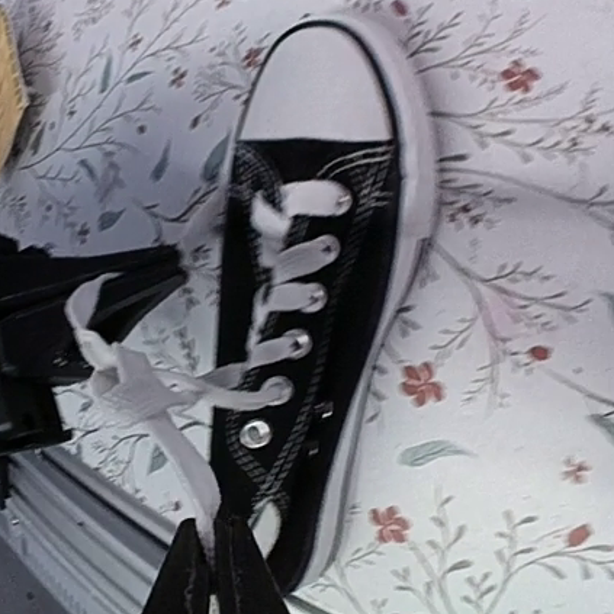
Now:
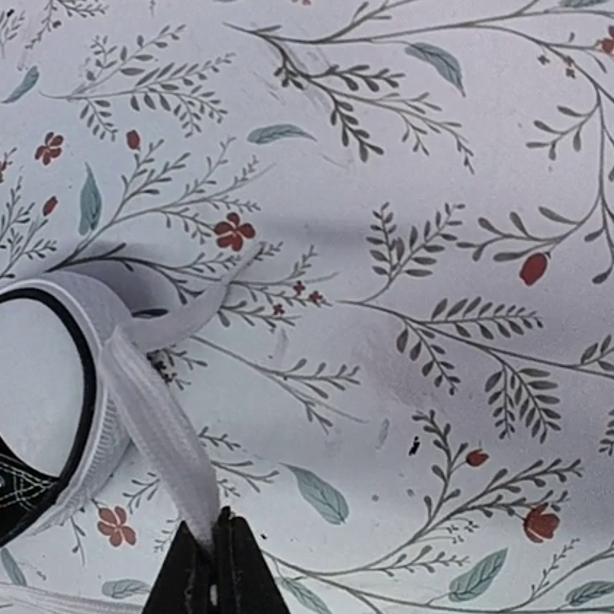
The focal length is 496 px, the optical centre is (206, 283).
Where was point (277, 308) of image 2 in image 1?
[572, 141]
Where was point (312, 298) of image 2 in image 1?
[603, 129]
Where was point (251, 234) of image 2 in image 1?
[537, 76]
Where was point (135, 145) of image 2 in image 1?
[403, 12]
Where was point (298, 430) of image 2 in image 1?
[605, 257]
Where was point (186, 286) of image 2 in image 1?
[483, 130]
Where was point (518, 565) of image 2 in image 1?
out of view
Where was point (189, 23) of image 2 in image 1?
out of view
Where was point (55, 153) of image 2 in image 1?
hidden
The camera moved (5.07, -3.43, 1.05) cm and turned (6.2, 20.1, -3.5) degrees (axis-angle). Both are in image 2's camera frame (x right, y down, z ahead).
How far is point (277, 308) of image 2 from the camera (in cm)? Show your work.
Match in image 1: (572, 141)
Lens distortion: too large to triangulate
Depth ≈ 16.2 cm
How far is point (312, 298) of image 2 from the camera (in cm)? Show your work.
Match in image 1: (603, 129)
Lens distortion: too large to triangulate
Depth ≈ 15.8 cm
